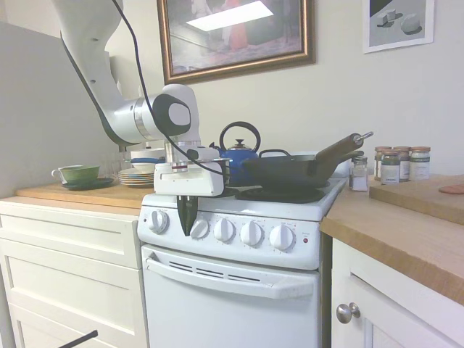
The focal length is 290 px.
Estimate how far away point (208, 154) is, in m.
0.623
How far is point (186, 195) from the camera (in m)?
0.675
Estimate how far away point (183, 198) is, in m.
0.682
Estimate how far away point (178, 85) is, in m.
0.635
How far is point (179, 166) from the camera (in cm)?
65.6
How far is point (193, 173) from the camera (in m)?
0.650
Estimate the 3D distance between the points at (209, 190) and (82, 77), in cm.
33.0
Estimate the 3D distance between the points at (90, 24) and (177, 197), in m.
0.390
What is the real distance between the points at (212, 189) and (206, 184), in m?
0.018
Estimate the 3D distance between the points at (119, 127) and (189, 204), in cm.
22.8
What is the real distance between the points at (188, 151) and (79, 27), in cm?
29.2
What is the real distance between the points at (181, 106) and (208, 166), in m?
0.135
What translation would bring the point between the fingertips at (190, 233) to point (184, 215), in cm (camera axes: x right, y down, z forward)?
-1.2, -4.5, -1.0
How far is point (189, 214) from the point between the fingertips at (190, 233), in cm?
5.2
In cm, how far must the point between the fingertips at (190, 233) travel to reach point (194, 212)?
5.6
